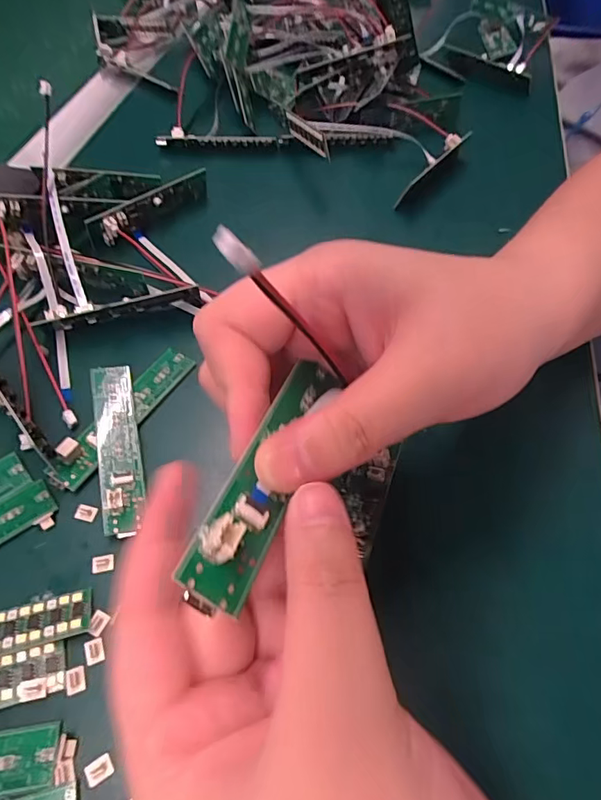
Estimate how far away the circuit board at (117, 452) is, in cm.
21.9
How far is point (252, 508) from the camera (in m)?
0.130
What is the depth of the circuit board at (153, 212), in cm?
30.3
